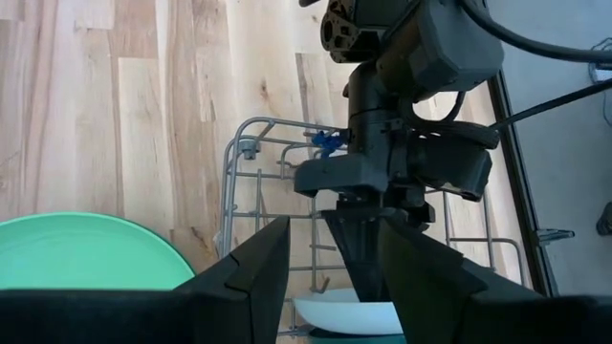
Prompt: What up/down adjustment of the end effector, in its own frame, centers it on the white plate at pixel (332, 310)?
1) down: 118 mm 2) up: 118 mm
Response: 1

Prompt: Distance the end effector must still advance to come level with the white plate?
1) 153 mm 2) 81 mm
Response: 2

